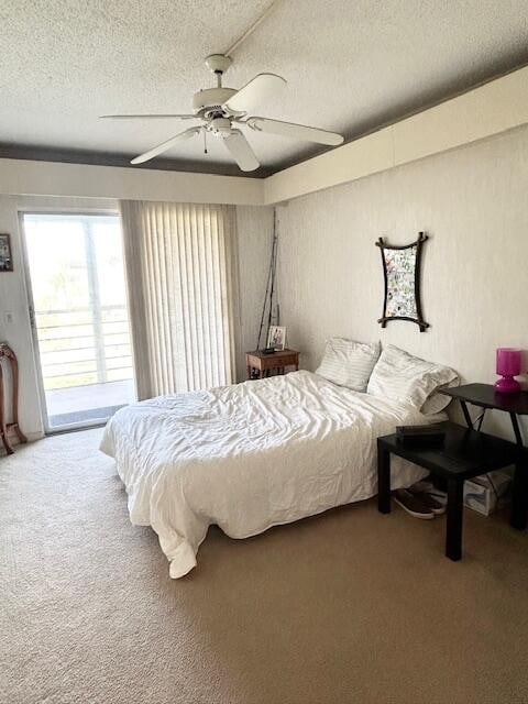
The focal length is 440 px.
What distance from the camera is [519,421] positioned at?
278cm

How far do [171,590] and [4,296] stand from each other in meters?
3.10

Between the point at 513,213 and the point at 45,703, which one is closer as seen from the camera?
the point at 45,703

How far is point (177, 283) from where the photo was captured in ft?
15.3

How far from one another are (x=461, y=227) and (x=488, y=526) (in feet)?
6.26

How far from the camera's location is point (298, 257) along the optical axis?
15.8ft

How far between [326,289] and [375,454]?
6.74 feet

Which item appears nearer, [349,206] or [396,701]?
[396,701]

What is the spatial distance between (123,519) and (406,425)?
1.95 meters

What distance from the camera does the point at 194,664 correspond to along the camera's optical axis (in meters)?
1.75

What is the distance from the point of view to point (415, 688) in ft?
5.31

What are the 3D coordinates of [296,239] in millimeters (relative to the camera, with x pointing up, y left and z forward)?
(1219, -351, 4801)

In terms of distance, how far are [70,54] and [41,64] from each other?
0.21 m

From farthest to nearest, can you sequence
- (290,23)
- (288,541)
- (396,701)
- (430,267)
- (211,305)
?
(211,305)
(430,267)
(288,541)
(290,23)
(396,701)

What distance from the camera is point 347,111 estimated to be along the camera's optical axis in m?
3.22

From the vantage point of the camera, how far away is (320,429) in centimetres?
280

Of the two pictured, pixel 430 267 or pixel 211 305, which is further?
pixel 211 305

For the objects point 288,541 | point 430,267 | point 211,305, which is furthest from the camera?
point 211,305

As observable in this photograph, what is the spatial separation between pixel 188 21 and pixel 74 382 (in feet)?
13.5

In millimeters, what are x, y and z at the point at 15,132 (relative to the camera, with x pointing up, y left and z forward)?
(1698, 1920, 3436)

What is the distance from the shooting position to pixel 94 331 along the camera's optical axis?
4969 mm

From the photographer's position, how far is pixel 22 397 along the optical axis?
4188 mm

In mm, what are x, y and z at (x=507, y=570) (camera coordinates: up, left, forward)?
(-1086, -1212, 2209)
